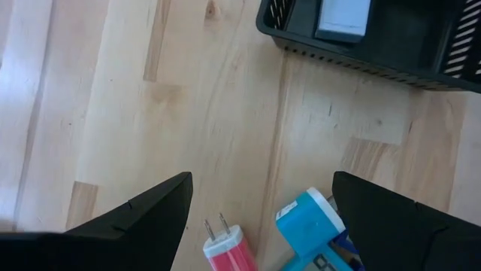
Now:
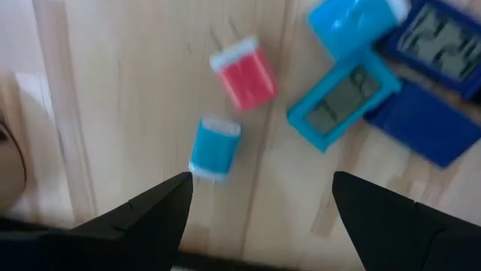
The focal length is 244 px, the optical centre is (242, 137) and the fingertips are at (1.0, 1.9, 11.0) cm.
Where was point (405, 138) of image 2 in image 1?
out of view
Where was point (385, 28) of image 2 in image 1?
[331, 236]
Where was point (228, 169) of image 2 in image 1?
out of view
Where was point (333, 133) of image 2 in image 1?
out of view
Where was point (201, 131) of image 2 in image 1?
out of view
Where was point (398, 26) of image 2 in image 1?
[340, 233]
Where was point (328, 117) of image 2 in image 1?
out of view
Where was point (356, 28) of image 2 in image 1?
[311, 236]
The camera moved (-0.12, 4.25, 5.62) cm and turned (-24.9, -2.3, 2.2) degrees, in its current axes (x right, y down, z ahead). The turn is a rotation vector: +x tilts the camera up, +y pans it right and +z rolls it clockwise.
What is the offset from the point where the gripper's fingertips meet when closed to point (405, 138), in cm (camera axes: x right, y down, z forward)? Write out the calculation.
Same point in image 1: out of view, so can't triangulate
Estimated depth ≈ 15.2 cm
Right of the camera ≈ 10.3 cm
Down from the camera ≈ 0.1 cm
From the fingertips = (right, down, depth) − fingertips = (10.3, 0.1, 15.2) − (1.0, 1.9, 11.0) = (9.3, -1.8, 4.2) cm
Between the fingers? no
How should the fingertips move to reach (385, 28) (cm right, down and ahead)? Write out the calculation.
Same point in image 1: (331, 236)
Lens distortion: small
Without the rotation = (331, 236) rotated by (24.9, 2.3, -2.2) degrees = (337, 122)
Shift in y = 122 − 28 = 94 px
Pixels from centre = 122 − 137 = -15 px
Depth = (focal length × move down − pixels from centre × move ahead) ÷ shift = (244 × 4.25 − (-15) × 5.62) ÷ 94 = (1037 − (-84.3)) ÷ 94 = 1121.3 ÷ 94 = 11.9 cm
Right of the camera = (x − centre x) × depth ÷ focal length = (385 − 242) × 11.9 ÷ 244 = 7.0 cm
Down from the camera = (y − centre y) × depth ÷ focal length = (28 − 137) × 11.9 ÷ 244 = -5.3 cm
From the fingertips = (right, down, depth) − fingertips = (7.0, -5.3, 11.9) − (1.0, 1.9, 11.0) = (6.0, -7.2, 0.9) cm
Between the fingers? no
